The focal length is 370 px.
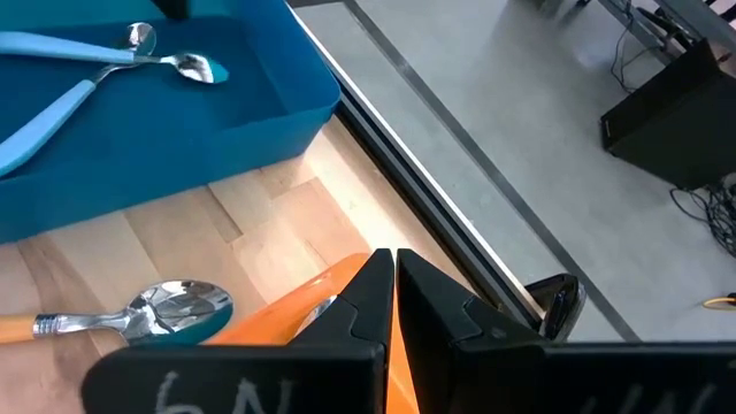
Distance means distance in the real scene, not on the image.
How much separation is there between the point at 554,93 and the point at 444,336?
231.5cm

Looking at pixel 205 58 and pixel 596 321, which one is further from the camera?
pixel 596 321

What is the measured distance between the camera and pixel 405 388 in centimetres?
24.4

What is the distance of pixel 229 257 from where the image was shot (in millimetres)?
249

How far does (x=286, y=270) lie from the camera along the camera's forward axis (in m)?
0.258

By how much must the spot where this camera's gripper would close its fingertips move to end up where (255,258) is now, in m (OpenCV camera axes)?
(-0.085, 0.020, 0.145)

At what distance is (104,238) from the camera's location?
229 millimetres

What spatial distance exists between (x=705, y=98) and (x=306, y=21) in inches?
68.60

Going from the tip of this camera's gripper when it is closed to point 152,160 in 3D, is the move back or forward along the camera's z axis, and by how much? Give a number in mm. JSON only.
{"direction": "forward", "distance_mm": 95}

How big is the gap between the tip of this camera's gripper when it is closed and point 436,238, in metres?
0.206

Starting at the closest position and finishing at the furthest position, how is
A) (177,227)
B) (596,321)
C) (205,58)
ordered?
1. (177,227)
2. (205,58)
3. (596,321)

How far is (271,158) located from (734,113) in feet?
6.995

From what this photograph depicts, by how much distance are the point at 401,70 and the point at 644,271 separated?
140.0cm

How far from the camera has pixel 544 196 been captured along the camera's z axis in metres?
1.643

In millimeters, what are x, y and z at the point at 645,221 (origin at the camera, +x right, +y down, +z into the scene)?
(1355, 94, 1794)

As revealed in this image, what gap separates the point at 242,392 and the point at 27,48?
34.1 centimetres

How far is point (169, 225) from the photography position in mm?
245

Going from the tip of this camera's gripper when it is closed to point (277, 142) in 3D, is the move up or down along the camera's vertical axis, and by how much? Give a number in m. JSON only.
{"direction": "up", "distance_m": 0.060}

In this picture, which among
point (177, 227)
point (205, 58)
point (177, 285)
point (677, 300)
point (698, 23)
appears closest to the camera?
point (177, 285)

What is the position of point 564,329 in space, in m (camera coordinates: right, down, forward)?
(0.142, 0.091, 0.266)

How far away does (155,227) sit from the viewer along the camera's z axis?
0.243 m

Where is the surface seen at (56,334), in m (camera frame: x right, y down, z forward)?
(-0.167, 0.071, 0.199)

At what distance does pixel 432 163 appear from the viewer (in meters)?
1.512

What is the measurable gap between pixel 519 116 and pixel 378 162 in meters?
1.746

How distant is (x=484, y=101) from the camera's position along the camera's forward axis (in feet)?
5.962

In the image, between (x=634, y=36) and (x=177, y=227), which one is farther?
(x=634, y=36)

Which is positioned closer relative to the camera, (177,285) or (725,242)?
(177,285)
